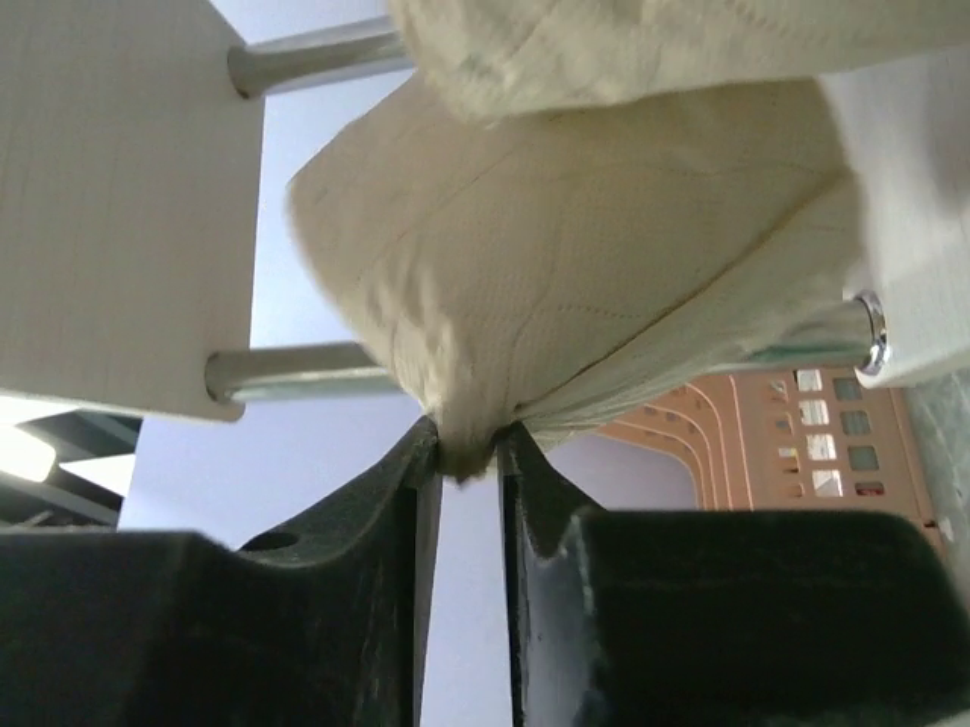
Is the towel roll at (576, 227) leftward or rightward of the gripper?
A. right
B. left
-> A.
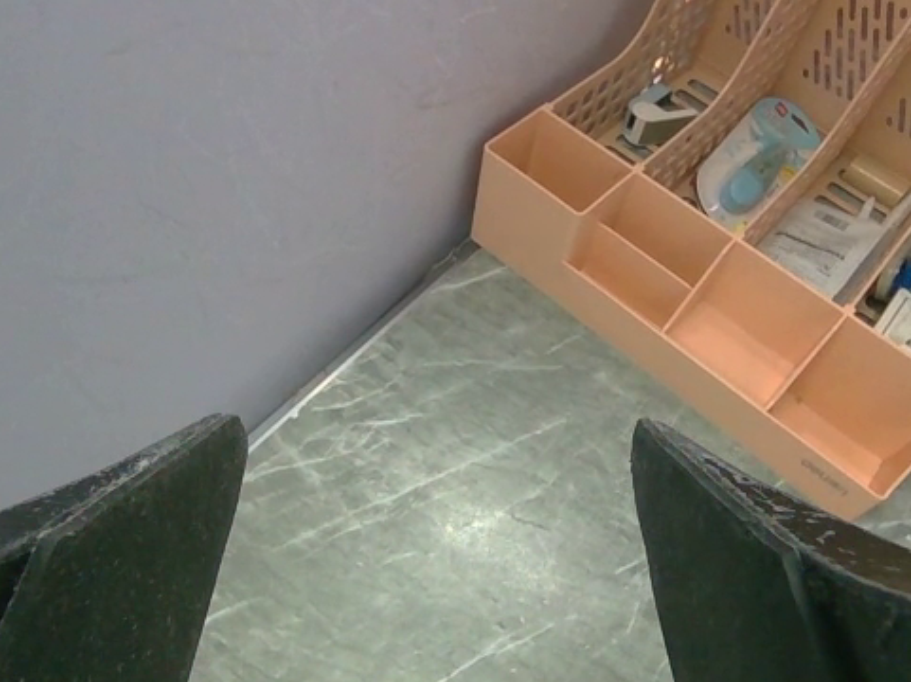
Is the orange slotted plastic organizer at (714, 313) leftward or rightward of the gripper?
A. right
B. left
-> A.
